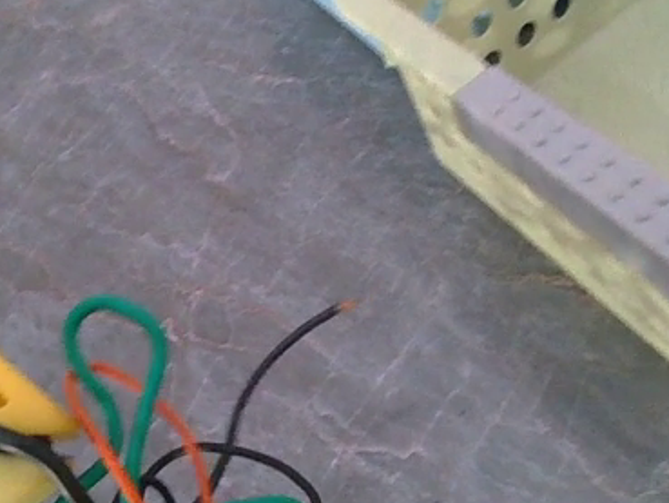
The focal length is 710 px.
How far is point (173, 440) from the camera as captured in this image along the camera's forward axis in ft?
0.752

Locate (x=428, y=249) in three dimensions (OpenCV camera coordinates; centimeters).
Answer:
(3.1, 0.0, 23.6)

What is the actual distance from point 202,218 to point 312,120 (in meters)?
0.059

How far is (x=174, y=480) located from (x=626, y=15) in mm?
218

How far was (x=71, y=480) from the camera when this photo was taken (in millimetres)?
96

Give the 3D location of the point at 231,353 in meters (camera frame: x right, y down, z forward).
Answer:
(-0.036, 0.035, 0.240)

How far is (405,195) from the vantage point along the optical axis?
251 millimetres

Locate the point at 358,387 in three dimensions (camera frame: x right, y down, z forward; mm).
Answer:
(7, 42, 218)

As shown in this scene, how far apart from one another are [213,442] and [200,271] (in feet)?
0.226

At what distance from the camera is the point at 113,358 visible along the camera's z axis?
0.257 meters

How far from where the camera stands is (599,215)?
0.130 metres

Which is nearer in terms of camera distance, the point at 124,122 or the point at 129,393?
the point at 129,393

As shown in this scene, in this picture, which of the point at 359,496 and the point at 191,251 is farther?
the point at 191,251

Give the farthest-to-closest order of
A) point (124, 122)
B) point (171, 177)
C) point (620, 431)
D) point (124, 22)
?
point (124, 22) > point (124, 122) > point (171, 177) > point (620, 431)

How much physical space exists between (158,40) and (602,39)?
0.683ft

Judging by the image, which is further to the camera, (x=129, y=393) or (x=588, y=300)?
(x=129, y=393)

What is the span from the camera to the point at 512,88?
14.9cm

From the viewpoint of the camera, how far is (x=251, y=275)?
25.6 centimetres

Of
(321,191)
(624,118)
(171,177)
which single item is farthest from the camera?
(171,177)

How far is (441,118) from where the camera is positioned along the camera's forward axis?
0.696 ft

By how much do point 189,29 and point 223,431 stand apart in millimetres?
211

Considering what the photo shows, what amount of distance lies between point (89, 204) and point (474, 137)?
0.203 meters

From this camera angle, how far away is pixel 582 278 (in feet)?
0.664
